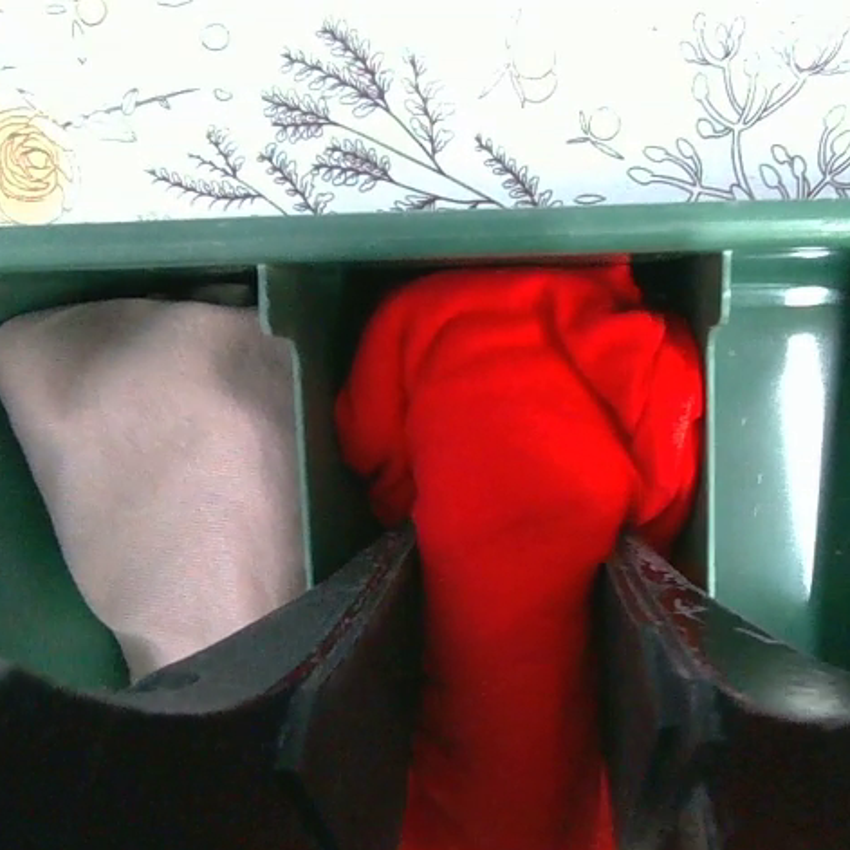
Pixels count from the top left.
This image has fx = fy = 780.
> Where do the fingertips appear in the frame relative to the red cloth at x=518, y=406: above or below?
below
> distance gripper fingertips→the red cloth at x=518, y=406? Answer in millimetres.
41 mm
